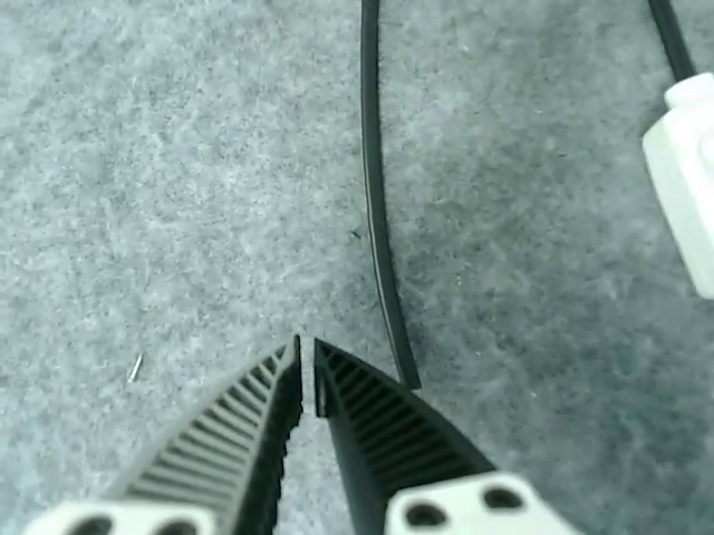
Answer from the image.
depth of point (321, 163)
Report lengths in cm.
16.2 centimeters.

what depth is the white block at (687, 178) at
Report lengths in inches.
4.9 inches.

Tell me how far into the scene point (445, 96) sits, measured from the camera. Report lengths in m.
0.155 meters.

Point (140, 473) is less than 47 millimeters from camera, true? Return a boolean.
False

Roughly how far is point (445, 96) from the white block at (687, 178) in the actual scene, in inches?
2.7 inches.

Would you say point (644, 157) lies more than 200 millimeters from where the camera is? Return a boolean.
False

